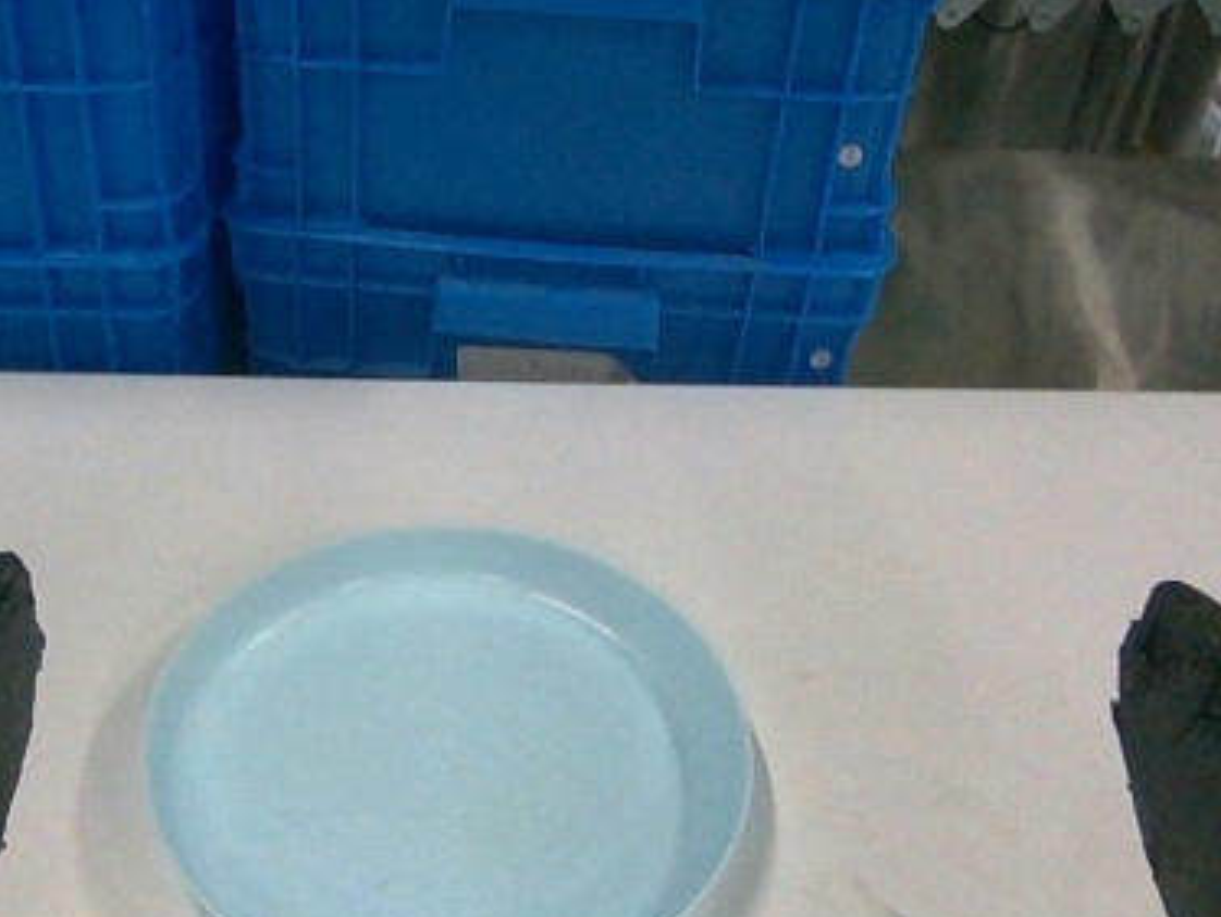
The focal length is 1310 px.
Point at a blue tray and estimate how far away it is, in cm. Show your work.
Position in the image: (448, 768)
Endpoints: (148, 773), (755, 773)
Apparent size = 755 - 148 = 607 px
Real size: about 18.1 cm
Distance from the camera = focal length * real size / apparent size = 1310 * 18.1 / 607 = 39.1 cm
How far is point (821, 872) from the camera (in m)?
0.378
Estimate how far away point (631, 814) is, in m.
0.393
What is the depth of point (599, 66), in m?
0.566
